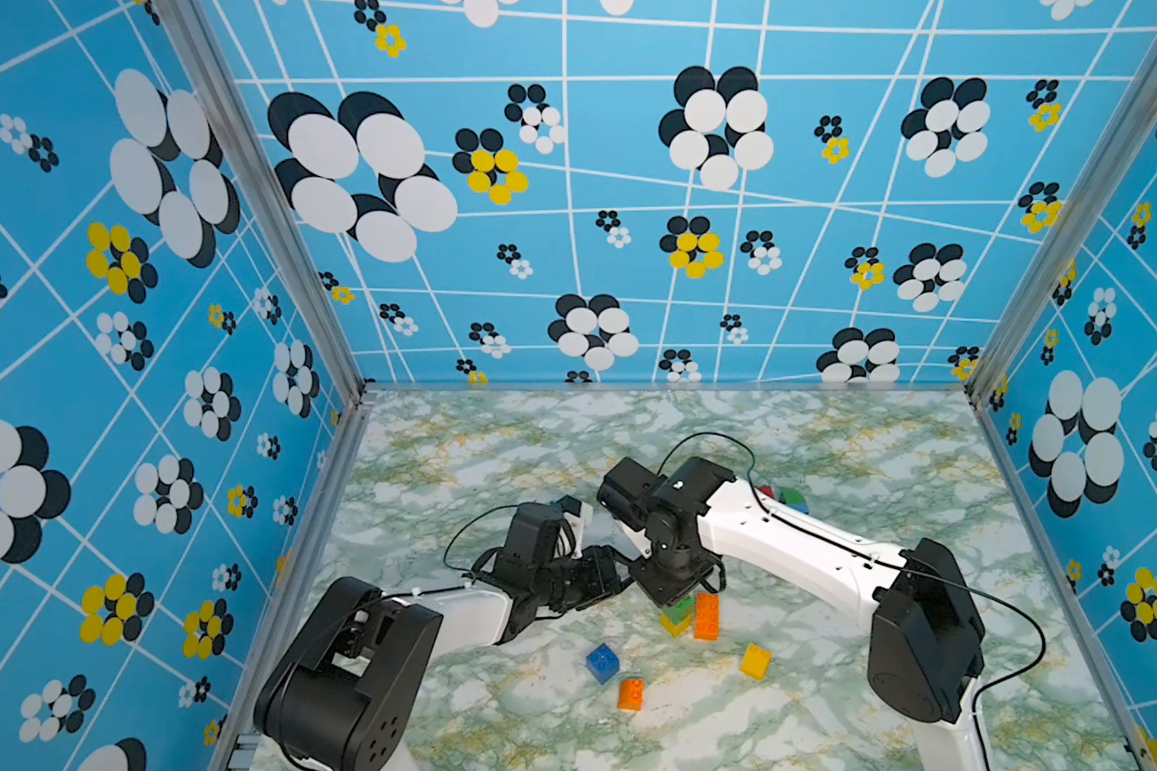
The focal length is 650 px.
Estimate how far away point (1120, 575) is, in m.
0.919
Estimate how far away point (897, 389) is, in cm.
124.5
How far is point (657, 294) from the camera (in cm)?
112.1
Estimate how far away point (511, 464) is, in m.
1.122
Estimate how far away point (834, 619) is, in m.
0.940
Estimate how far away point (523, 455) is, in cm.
112.9
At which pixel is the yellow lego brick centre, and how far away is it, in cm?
(757, 661), 88.4 cm
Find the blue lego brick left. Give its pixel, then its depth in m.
(602, 663), 0.860 m
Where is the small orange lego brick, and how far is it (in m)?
(632, 693), 0.849 m
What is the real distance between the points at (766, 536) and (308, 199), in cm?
84.7
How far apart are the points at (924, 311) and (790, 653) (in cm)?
64.0
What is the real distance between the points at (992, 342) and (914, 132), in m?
0.451
